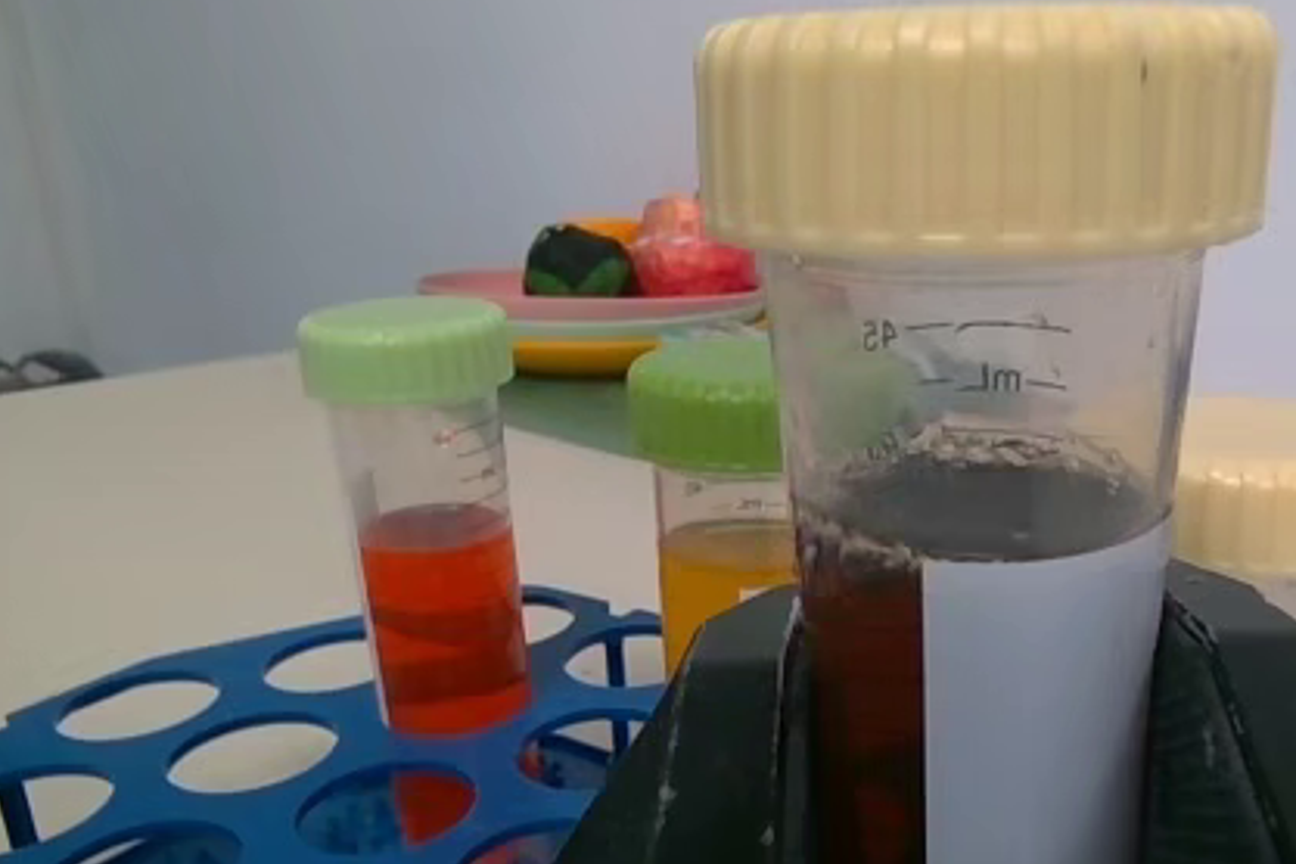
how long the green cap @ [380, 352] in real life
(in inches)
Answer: ~1.3 in
